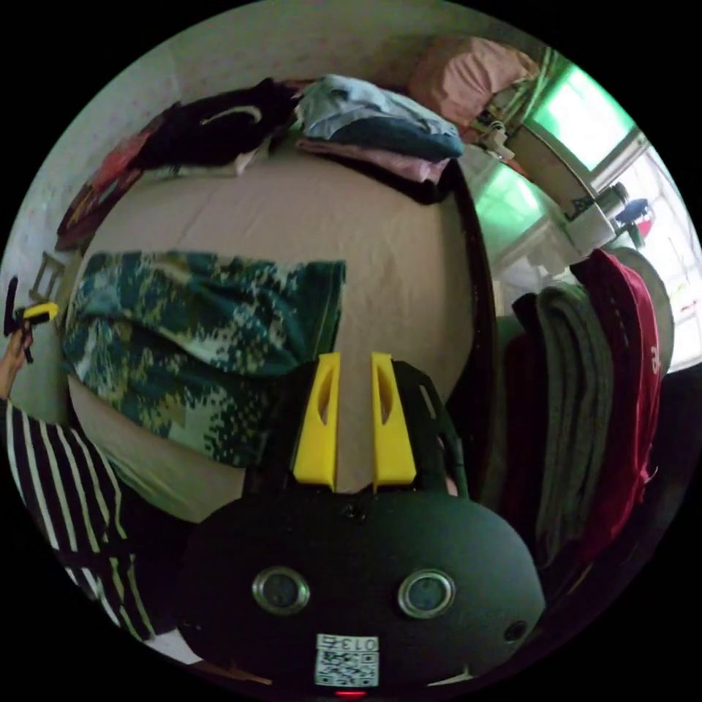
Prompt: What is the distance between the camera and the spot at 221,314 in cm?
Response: 27.1 centimetres

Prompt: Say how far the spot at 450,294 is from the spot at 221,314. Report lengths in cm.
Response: 37.8 centimetres

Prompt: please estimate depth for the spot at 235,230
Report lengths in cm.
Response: 30.4 centimetres

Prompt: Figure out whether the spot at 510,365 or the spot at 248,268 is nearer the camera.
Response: The spot at 510,365

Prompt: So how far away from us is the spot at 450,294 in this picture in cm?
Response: 32.6 centimetres

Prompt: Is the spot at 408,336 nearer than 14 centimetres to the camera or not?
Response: No

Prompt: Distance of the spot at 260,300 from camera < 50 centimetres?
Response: Yes

